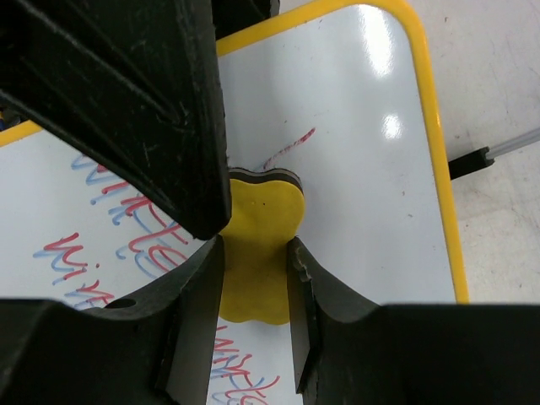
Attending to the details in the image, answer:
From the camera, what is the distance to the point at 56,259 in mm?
171

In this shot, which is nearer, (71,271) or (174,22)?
(174,22)

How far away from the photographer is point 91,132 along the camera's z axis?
86mm

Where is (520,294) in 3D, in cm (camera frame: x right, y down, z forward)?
(18.9, 6.6, 24.7)

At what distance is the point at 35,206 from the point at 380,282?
0.564 feet

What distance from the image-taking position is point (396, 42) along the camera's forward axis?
123mm

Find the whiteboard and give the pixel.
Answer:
[363, 169]

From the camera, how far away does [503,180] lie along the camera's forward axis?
25.2 centimetres

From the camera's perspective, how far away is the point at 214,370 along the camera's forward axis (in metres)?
0.194

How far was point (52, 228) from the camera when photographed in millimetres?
163

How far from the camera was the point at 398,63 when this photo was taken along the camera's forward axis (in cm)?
12.6

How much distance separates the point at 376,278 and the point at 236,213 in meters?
0.077

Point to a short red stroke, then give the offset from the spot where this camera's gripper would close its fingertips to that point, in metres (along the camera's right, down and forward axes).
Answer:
[287,148], offset (0.014, -0.042, -0.009)

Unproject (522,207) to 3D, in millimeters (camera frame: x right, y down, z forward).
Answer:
(192, 0, 249)

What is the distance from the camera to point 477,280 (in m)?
0.253

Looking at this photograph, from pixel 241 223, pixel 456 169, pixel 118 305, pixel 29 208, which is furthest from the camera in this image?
pixel 456 169

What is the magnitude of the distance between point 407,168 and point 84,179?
0.146 metres

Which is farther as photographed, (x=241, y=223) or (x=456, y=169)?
(x=456, y=169)

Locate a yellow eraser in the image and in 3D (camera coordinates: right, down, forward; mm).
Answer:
(257, 219), at (-5, 5, 136)

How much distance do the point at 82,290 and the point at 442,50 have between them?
0.309m
